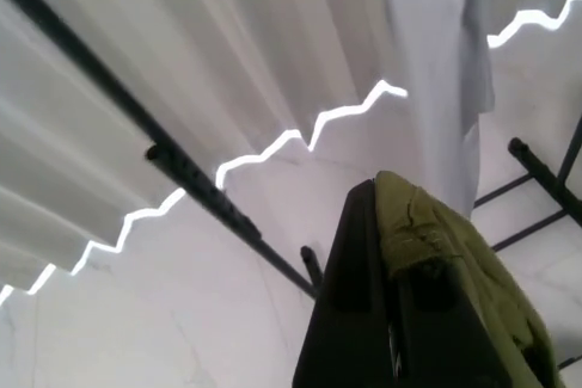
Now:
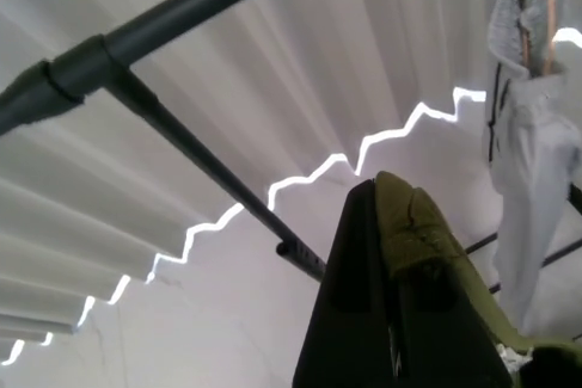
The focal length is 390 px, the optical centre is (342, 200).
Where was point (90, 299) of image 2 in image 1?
[7, 288]
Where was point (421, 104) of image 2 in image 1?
[382, 82]
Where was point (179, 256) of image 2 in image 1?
[114, 244]
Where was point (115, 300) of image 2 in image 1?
[35, 290]
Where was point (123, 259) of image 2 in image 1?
[45, 239]
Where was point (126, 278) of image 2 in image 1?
[50, 268]
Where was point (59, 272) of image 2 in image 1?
out of view
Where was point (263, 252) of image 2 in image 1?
[208, 237]
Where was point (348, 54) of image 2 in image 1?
[297, 10]
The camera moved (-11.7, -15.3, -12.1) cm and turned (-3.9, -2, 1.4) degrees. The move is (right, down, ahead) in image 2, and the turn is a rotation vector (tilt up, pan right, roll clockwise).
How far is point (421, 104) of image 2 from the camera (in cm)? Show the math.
Same point in image 1: (382, 82)
Lens distortion: small
Without the rotation = (382, 82) rotated by (3.9, 2, -1.4) degrees = (394, 51)
Parallax in y = 51 − 104 = -53 px
Pixels from centre = 51 − 200 = -149 px
Depth = (focal length × move down − pixels from centre × move ahead) ÷ parallax = (390 × (-15.3) − (-149) × (-12.1)) ÷ (-53) = (-5967 − 1802.9) ÷ (-53) = -7769.9 ÷ (-53) = 146.6 cm
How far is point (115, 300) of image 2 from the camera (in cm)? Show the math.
Same point in image 1: (35, 290)
Lens distortion: small
Without the rotation = (35, 290) rotated by (3.9, 2, -1.4) degrees = (62, 267)
Parallax in x = 62 − 115 = -53 px
Pixels from centre = 62 − 342 = -280 px
Depth = (focal length × move right − pixels from centre × move ahead) ÷ parallax = (390 × (-11.7) − (-280) × (-12.1)) ÷ (-53) = (-4563 − 3388) ÷ (-53) = -7951 ÷ (-53) = 150.0 cm
